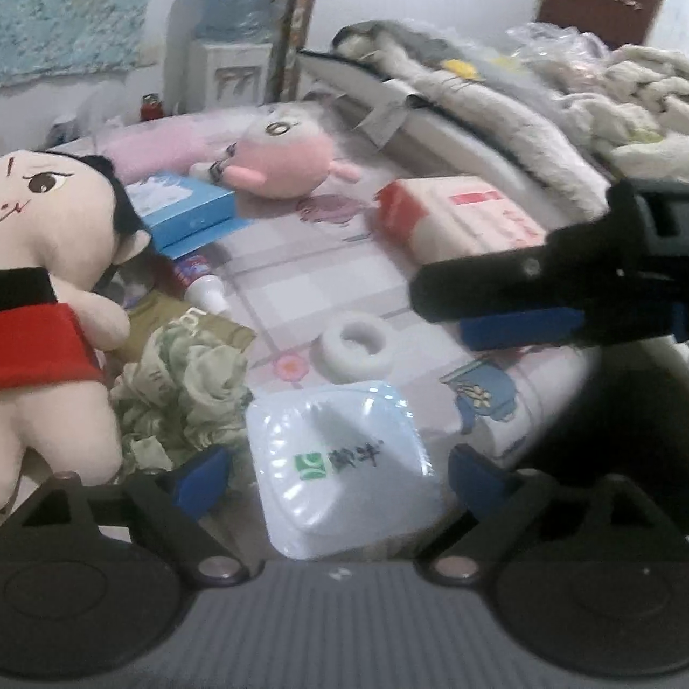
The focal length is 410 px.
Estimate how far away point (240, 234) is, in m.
0.312
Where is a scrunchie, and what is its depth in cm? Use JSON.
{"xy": [179, 388], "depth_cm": 16.0}
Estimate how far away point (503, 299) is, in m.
0.102
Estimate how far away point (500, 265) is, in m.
0.103
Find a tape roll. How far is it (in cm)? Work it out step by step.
Location: (357, 347)
Edge pixels: (317, 346), (396, 346)
Apparent size = 396 - 317 = 79 px
Actual size ≈ 5.2 cm
Depth = focal length × actual size / apparent size = 410 × 5.2 / 79 = 27.0 cm
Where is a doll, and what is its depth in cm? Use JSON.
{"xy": [12, 312], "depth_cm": 13.9}
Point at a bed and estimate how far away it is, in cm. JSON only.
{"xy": [282, 280], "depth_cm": 28.6}
